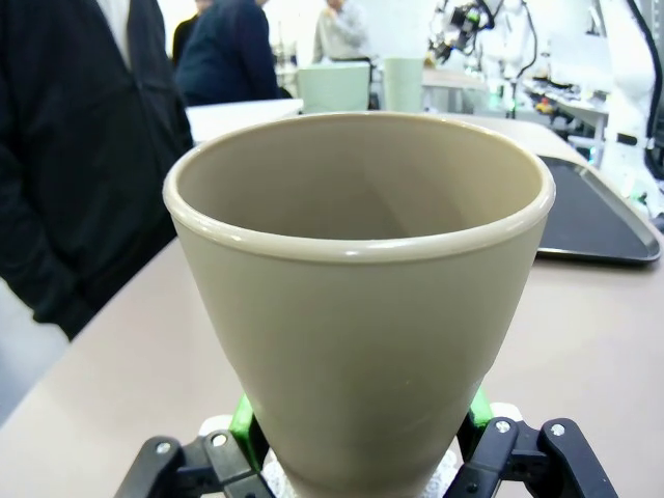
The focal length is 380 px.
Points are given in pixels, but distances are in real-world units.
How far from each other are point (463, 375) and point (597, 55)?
2.534 m

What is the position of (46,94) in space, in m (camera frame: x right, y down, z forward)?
(-0.373, -0.209, 0.361)

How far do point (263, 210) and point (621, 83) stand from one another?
36.80 inches

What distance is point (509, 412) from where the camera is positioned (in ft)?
0.331

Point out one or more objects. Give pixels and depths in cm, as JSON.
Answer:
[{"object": "tan cup", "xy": [357, 301], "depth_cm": 5.4}]

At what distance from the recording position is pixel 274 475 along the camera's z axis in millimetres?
165

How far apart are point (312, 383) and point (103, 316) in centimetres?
29.9

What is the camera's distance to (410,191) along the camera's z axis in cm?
11.4

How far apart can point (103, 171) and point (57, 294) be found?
7.20 inches

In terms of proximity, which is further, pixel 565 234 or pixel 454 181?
pixel 565 234

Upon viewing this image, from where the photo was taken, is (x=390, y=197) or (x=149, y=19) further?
(x=149, y=19)

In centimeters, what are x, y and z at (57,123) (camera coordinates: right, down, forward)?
(-36.1, -17.3, 38.5)

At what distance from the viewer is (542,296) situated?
282 millimetres

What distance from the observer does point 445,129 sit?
3.90 inches

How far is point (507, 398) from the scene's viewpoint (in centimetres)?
20.2

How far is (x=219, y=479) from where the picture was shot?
0.081m

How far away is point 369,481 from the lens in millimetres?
95

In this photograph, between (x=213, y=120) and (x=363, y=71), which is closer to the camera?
(x=363, y=71)
